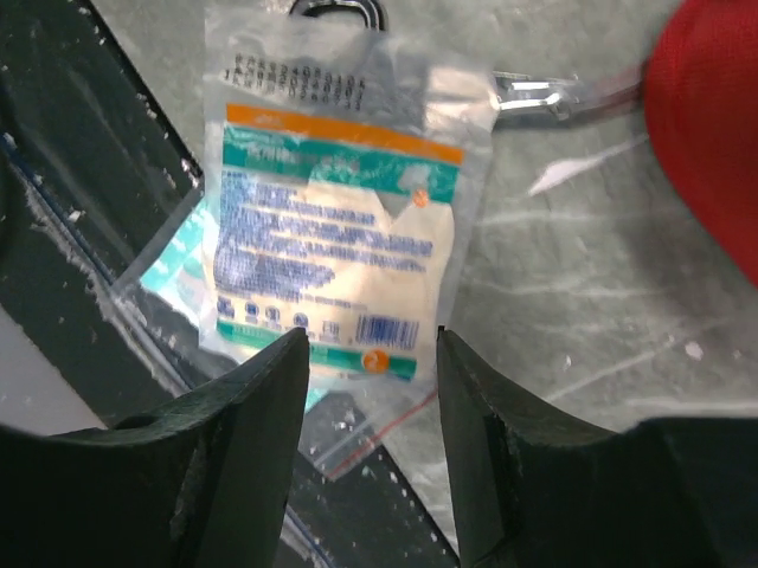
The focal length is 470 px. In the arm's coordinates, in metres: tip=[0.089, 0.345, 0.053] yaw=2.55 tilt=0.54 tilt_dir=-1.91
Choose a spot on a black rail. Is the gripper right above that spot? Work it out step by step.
Black rail: at (83, 178)
Going straight down, the gripper lands at: (386, 304)
Offset right in the picture ≈ -0.122 m
Offset up in the picture ≈ 0.045 m
Picture right, in the arm's axes = (cos(yaw), sin(yaw)) = (cos(2.55), sin(2.55)) = (-0.830, 0.558)
Picture up, in the arm's axes = (-sin(yaw), cos(yaw)) = (-0.558, -0.830)
Move = offset right × picture right + offset up × picture up = -0.122 × (-0.830, 0.558) + 0.045 × (-0.558, -0.830) = (0.076, -0.105) m
New position = tip + move = (0.089, 0.345) + (0.076, -0.105) = (0.165, 0.240) m
Distance to move = √(0.076² + (-0.105)²) = 0.130 m
Lined up (within 0.02 m)? 0.130 ≥ 0.02, so no
